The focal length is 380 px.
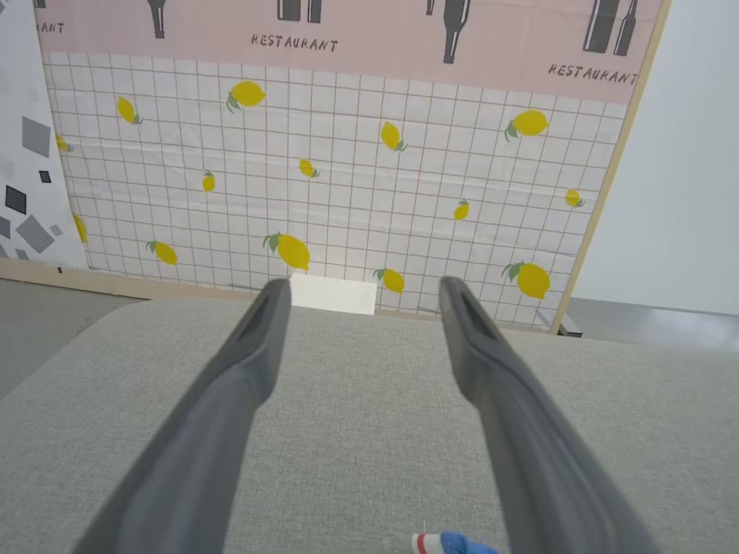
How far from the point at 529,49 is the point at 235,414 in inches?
33.77

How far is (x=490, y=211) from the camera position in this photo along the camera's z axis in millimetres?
857

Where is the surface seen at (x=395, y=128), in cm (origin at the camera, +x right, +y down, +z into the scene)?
(5.5, -31.6, 78.5)

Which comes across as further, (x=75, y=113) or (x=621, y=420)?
(x=75, y=113)

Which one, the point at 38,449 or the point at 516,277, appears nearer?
the point at 38,449

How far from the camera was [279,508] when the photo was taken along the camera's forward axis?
22.5 cm

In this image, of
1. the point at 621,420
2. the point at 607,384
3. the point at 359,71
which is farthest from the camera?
the point at 359,71

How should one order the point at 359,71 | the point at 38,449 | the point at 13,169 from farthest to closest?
the point at 13,169 > the point at 359,71 > the point at 38,449

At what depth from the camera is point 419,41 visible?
27.89 inches

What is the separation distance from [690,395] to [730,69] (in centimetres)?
96.6

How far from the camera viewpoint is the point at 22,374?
2.486 ft

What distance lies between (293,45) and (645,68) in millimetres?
687

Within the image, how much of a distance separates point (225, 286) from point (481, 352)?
3.281 feet

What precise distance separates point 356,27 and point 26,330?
1.07 metres

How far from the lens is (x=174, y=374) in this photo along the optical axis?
1.049ft

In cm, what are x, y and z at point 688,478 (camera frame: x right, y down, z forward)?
(22.7, 14.4, 27.1)

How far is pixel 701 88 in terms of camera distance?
888 mm

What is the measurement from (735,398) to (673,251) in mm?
899

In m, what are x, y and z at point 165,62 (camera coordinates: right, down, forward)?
(-0.426, -0.451, 0.735)

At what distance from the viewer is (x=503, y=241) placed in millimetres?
888

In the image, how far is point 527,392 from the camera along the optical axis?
0.235ft

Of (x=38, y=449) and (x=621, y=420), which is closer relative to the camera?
(x=38, y=449)

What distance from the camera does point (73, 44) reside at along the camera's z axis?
2.366 ft
